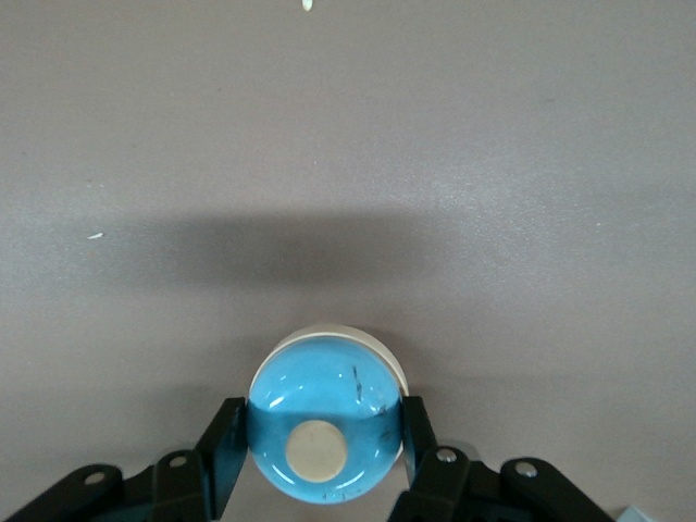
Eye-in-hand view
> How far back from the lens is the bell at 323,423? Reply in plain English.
The depth of the bell at 323,423 is 134 millimetres.
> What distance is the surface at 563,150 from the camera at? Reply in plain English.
The estimated depth of the surface at 563,150 from the camera is 158 millimetres.
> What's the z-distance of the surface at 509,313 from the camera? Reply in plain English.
Looking through the camera, the surface at 509,313 is about 162 millimetres away.
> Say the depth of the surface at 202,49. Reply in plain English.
The image puts the surface at 202,49 at a depth of 166 millimetres.
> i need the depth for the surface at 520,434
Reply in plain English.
The depth of the surface at 520,434 is 165 millimetres.
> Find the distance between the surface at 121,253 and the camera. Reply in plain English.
Looking through the camera, the surface at 121,253 is about 173 millimetres away.
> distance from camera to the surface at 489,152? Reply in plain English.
Relative to the camera, the surface at 489,152 sits at a depth of 160 millimetres.
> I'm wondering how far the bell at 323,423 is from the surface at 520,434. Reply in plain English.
The straight-line distance between the surface at 520,434 and the bell at 323,423 is 83 millimetres.
